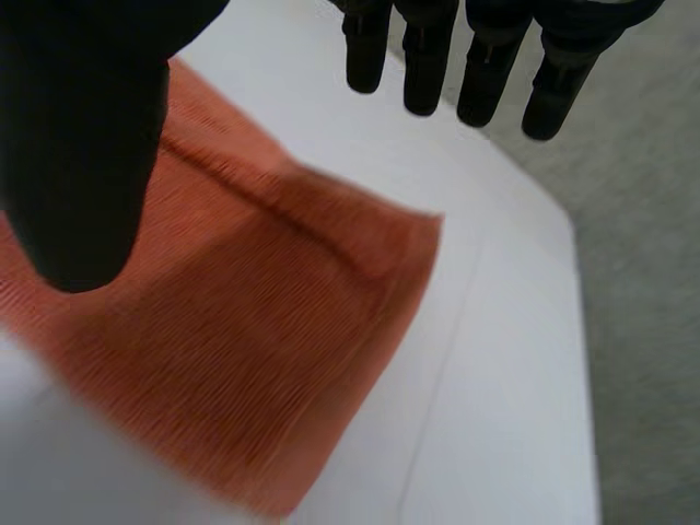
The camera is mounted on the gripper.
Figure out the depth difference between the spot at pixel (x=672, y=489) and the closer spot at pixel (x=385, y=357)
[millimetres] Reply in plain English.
The gap is 564 mm.
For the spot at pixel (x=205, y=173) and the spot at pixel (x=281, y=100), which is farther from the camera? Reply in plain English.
The spot at pixel (x=281, y=100) is the more distant one.
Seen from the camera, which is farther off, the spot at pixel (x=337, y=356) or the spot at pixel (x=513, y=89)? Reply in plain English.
The more distant is the spot at pixel (x=513, y=89).
